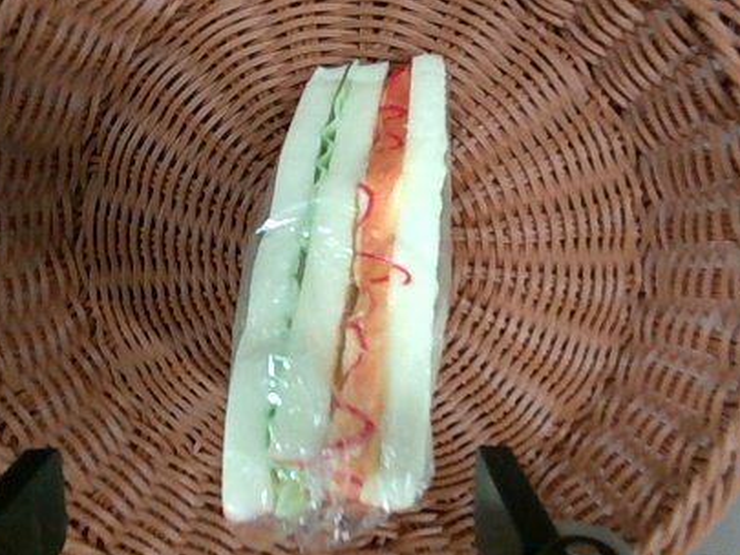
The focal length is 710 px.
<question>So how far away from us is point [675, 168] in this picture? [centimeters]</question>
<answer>24.2</answer>
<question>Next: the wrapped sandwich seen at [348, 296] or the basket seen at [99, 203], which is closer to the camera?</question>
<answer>wrapped sandwich</answer>
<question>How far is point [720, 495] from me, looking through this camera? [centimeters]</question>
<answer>23.2</answer>
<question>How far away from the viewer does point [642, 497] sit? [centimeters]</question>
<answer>24.5</answer>
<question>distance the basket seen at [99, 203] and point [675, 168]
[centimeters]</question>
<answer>21.2</answer>
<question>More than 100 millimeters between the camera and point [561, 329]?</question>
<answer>Yes</answer>
